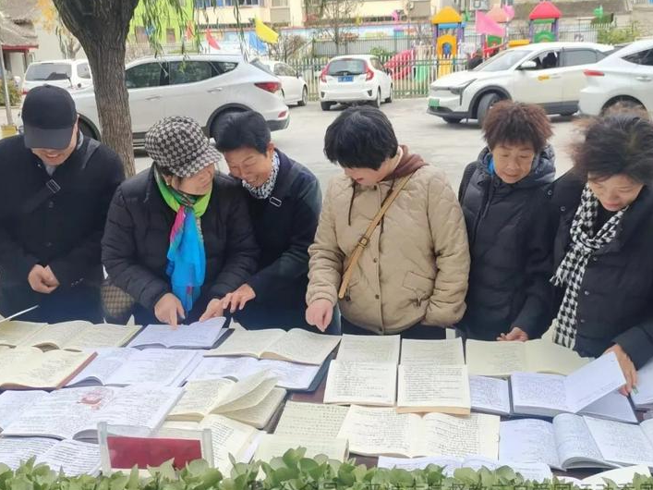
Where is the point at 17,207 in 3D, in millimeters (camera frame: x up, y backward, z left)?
(138, -2531, 1141)

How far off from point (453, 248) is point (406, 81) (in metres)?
16.3

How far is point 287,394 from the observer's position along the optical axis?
1.82 metres

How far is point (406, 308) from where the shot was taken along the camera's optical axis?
7.15 ft

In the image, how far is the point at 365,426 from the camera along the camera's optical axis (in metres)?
1.62

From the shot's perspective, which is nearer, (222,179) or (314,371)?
(314,371)

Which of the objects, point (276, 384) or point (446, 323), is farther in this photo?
point (446, 323)

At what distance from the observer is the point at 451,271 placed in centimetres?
212

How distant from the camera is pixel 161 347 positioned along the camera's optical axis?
2.12 metres

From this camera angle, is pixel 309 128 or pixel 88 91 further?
pixel 309 128

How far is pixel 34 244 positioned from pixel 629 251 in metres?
2.05

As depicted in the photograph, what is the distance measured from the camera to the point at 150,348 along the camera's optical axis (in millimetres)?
2107

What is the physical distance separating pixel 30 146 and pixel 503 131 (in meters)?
1.60

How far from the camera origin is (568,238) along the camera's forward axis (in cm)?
202

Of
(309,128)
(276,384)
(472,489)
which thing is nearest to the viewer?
(472,489)

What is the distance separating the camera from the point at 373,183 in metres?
2.12

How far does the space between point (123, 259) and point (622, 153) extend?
5.20 feet

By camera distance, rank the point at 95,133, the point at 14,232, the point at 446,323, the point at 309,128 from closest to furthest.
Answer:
the point at 446,323
the point at 14,232
the point at 95,133
the point at 309,128

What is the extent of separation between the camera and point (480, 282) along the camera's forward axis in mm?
2223

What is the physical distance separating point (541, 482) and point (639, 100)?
335 inches

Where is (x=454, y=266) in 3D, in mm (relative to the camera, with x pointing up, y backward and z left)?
(-67, -2119, -397)

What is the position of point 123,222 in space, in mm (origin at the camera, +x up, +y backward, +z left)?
(76, -2307, 683)

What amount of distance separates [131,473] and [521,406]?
36.2 inches
